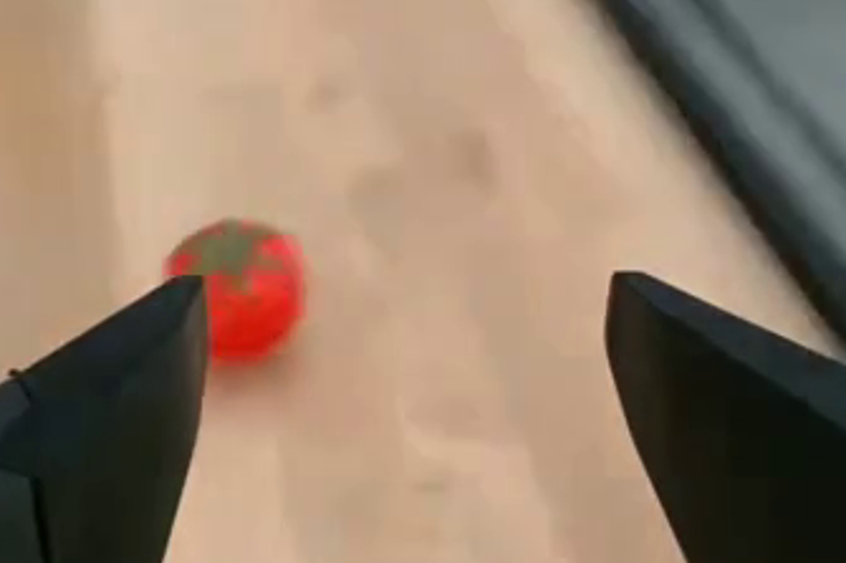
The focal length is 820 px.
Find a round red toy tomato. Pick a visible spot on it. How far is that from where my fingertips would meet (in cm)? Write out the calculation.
Where the fingertips would meet: at (406, 309), depth ≈ 10.9 cm
Round red toy tomato: at (236, 253), depth ≈ 29.4 cm
Forward = object depth - fingertip depth = 29.4 - 10.9 = 18.5 cm
Right of the fingertips ≈ -4.3 cm
Down from the fingertips ≈ 1.1 cm
Total distance = sqrt(forward^2 + right^2 + down^2) = sqrt(18.5^2 + (-4.3)^2 + 1.1^2) = 19.0 cm
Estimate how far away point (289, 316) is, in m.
0.298
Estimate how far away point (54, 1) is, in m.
0.454
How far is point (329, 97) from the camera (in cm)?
42.7
